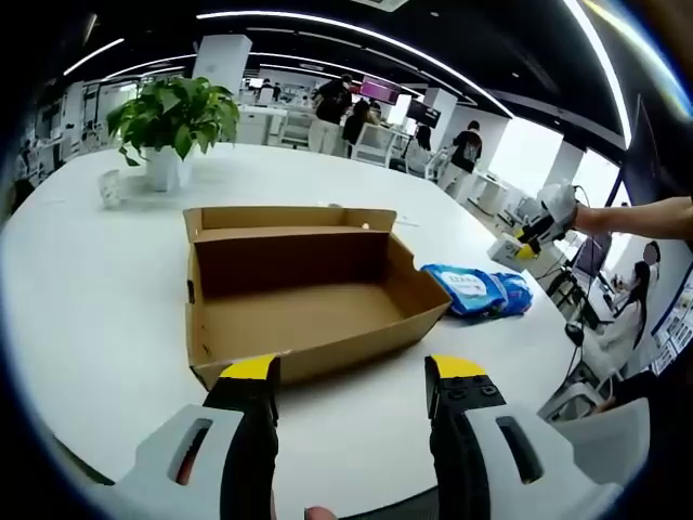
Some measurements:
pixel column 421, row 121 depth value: 325.3 centimeters.
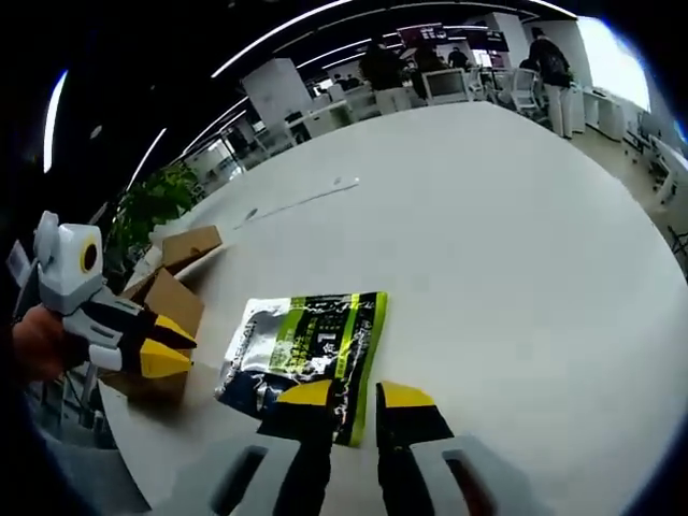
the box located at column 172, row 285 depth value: 23.6 centimeters.
